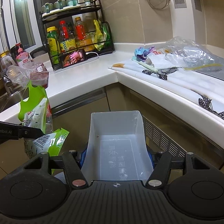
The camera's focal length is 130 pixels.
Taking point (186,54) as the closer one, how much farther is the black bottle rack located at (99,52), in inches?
15.1 inches.

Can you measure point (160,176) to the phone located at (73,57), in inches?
29.1 inches.

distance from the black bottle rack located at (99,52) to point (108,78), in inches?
17.0 inches.

